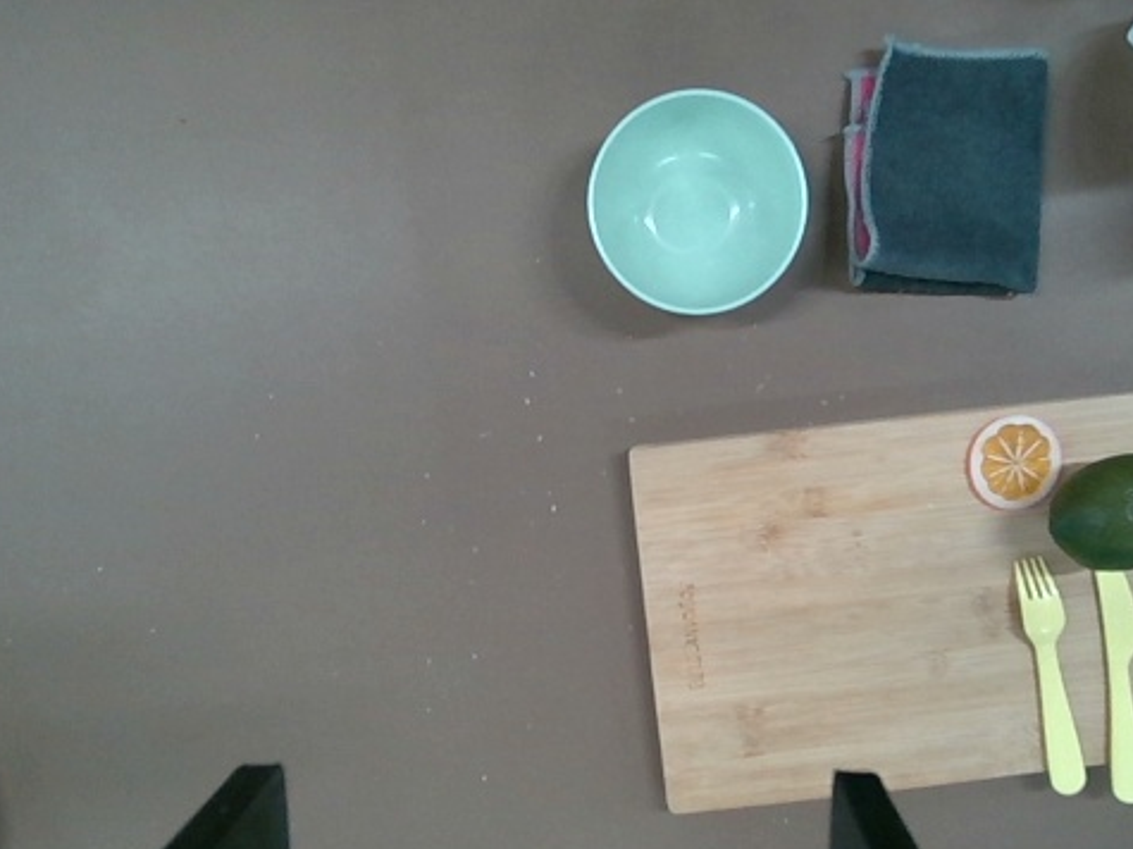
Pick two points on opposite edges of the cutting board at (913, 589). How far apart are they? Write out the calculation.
Physical span ~ 23.5 cm
Opposite edges: (894, 420), (935, 782)
Span in the image = sqrt((935 - 894)**2 + (782 - 420)**2) = 364 px
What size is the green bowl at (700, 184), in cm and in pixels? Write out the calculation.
Physical span ~ 12.0 cm
Opposite edges: (619, 280), (776, 123)
Span in the image = sqrt((776 - 619)**2 + (280 - 123)**2) = 222 px
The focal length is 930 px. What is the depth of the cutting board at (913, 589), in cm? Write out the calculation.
Depth = focal length * physical span / span in the image = 930 * 23.5 / 364 = 60.0 cm
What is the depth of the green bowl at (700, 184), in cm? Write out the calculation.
Depth = focal length * physical span / span in the image = 930 * 12.0 / 222 = 50.3 cm
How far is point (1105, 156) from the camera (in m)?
0.55
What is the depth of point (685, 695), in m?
0.58
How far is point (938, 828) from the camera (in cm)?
60.2
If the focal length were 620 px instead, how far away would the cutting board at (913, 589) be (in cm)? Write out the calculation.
Depth = focal length * physical span / span in the image = 620 * 23.5 / 364 = 40.0 cm
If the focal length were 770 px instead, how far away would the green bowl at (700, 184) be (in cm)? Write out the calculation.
Depth = focal length * physical span / span in the image = 770 * 12.0 / 222 = 41.6 cm
